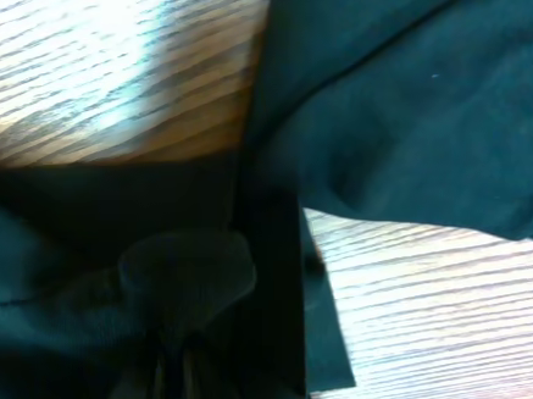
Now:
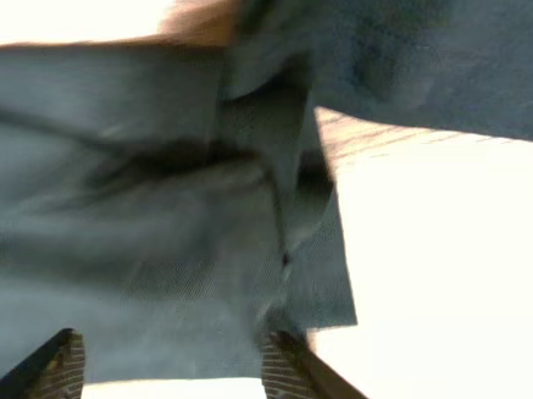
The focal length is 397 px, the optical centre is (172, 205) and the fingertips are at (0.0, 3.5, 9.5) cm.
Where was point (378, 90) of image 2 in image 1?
[352, 202]
